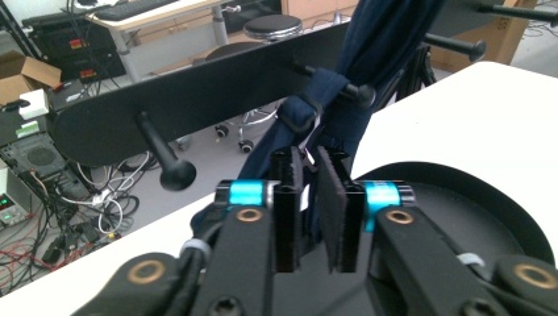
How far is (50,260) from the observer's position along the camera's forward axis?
1.082 m

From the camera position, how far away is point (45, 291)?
261 mm

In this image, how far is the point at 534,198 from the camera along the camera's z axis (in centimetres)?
27.7

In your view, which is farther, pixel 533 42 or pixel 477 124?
pixel 533 42

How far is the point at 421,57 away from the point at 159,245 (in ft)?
4.444

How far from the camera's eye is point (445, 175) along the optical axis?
0.280 metres

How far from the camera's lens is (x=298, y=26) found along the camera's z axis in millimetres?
1462

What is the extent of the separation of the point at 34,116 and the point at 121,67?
1.291m

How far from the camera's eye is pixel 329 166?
0.093 m

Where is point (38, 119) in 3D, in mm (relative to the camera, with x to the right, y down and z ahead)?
(-950, -154, 1120)

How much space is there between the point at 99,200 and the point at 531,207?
4.694 ft

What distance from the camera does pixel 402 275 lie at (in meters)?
0.056

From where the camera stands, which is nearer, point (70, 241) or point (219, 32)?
point (70, 241)

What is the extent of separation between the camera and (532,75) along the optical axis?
1.524ft

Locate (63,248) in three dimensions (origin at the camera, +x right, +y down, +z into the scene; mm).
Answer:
(-849, 355, 1117)

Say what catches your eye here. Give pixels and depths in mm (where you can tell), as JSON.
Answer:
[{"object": "dark blue cloth", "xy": [384, 45]}, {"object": "bar", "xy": [198, 99], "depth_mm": 114}]

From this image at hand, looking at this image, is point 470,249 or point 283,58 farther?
point 470,249

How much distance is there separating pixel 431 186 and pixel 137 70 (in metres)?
1.593
